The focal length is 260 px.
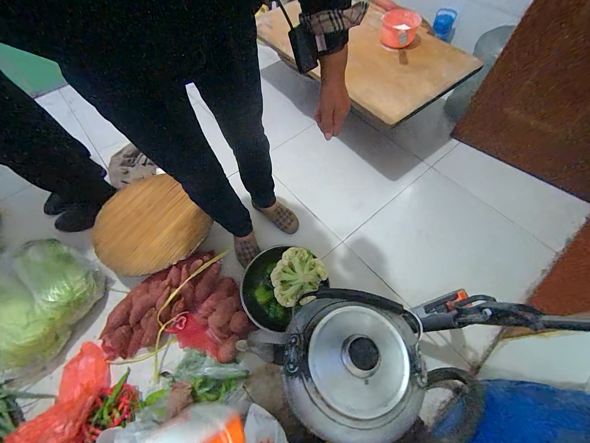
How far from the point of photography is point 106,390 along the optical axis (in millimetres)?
816

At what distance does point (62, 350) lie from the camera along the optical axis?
33.90 inches

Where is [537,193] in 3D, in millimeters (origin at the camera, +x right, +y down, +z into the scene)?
(1054, -122, 1138)

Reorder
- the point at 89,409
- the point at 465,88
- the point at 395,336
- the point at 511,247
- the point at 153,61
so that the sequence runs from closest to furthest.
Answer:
the point at 395,336
the point at 153,61
the point at 89,409
the point at 511,247
the point at 465,88

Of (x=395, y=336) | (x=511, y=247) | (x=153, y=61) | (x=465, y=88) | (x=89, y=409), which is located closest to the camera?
(x=395, y=336)

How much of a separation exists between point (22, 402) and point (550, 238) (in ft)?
6.39

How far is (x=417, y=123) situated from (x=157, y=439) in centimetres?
165.7

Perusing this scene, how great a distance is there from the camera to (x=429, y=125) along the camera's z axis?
1427 millimetres

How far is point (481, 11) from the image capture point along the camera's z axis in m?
1.12

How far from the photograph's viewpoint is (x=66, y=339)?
86.2 cm

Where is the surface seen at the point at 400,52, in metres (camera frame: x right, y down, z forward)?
(0.467, -0.746, 1.156)

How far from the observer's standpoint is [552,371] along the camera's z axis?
772 mm

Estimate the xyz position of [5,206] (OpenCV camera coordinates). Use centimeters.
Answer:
(-133.1, -6.7, 120.4)

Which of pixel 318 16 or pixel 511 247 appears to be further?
pixel 511 247

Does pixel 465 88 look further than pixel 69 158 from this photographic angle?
Yes

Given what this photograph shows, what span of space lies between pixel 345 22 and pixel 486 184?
1.24 metres

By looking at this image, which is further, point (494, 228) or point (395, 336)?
point (494, 228)

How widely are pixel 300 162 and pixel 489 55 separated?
0.92 metres

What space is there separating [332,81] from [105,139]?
1730 millimetres

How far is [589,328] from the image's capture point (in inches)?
15.54

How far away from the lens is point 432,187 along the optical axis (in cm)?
147.2

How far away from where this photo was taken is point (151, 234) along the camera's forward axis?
3.157 feet

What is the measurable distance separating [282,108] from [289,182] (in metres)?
0.39
